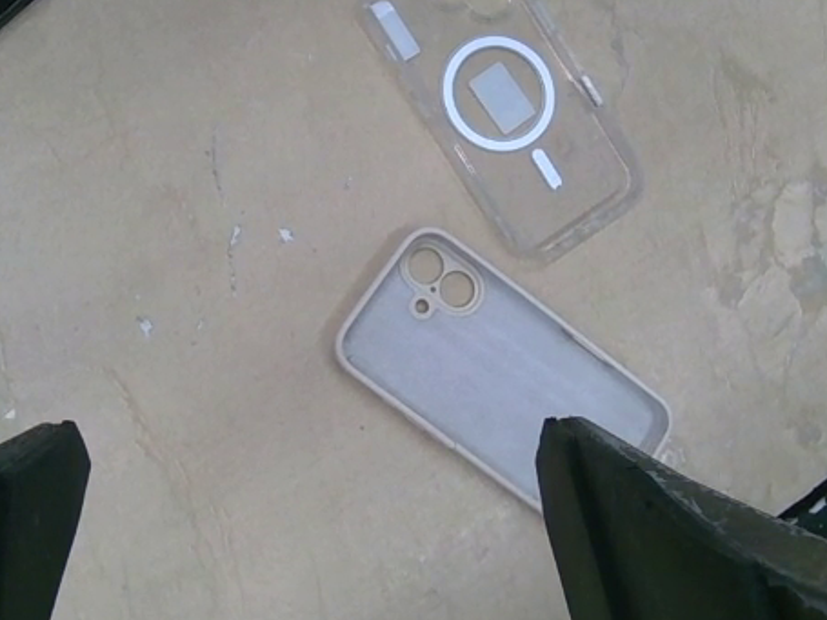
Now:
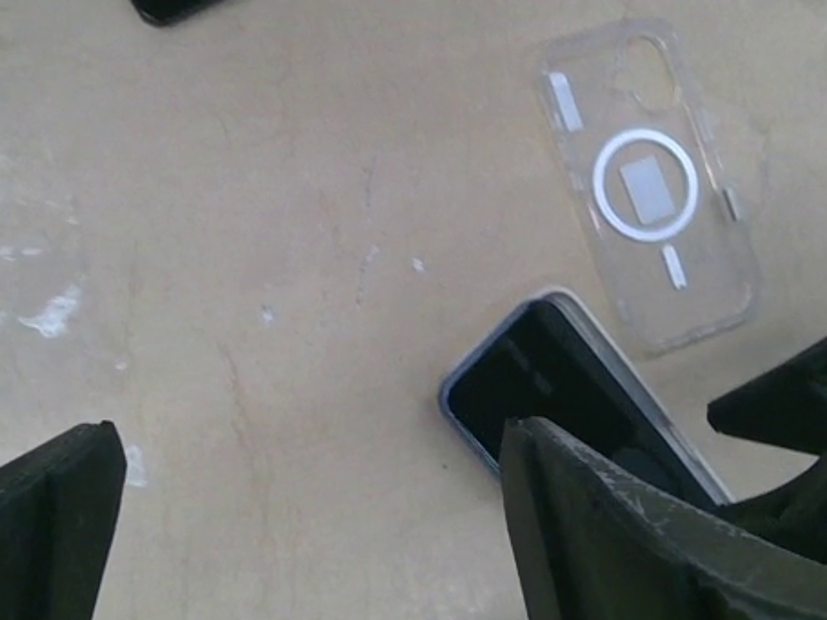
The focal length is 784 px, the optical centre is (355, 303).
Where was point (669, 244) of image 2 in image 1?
[537, 147]
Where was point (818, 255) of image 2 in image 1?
[690, 119]
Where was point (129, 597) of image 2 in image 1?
out of view
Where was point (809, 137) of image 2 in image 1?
[656, 1]
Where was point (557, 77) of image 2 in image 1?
[381, 7]
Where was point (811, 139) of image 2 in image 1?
[658, 3]
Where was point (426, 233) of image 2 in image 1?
[285, 201]
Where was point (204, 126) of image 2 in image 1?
[29, 151]
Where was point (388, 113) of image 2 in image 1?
[216, 88]
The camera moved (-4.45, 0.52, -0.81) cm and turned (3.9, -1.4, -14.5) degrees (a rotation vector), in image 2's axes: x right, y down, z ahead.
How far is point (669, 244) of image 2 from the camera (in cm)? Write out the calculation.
In image 1: (537, 147)
Lens distortion: small
With the camera's turn undone = (537, 147) rotated by (-3.9, 1.4, 14.5) degrees = (582, 253)
Shift in x = 582 - 669 = -87 px
Pixels from centre = 582 - 355 = 227 px
Depth = (focal length · move right - pixels from centre · move ahead) / shift = (784 · (-4.45) - 227 · (-0.81)) / (-87) = (-3488.8 - (-183.87)) / (-87) = -3304.93 / (-87) = 38.0 cm
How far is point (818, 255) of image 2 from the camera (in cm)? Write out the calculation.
In image 1: (690, 119)
Lens distortion: small
With the camera's turn undone = (690, 119) rotated by (-3.9, 1.4, 14.5) degrees = (738, 264)
Shift in x = 738 - 818 = -80 px
Pixels from centre = 738 - 355 = 383 px
Depth = (focal length · move right - pixels from centre · move ahead) / shift = (784 · (-4.45) - 383 · (-0.81)) / (-80) = (-3488.8 - (-310.23)) / (-80) = -3178.57 / (-80) = 39.7 cm
